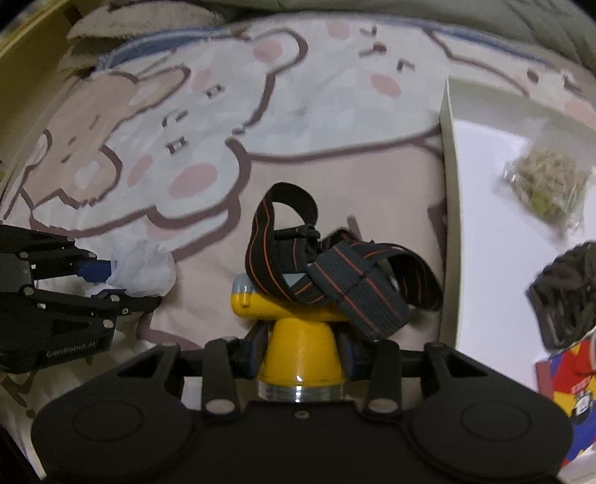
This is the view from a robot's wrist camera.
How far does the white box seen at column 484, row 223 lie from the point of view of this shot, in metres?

Approximately 0.181m

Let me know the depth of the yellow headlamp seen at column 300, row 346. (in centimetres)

Approximately 11.4cm

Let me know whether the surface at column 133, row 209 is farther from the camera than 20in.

No

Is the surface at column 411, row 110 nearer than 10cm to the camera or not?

No

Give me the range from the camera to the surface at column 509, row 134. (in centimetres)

Approximately 20.7cm

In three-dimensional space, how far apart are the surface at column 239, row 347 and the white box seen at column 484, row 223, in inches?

Approximately 7.6in

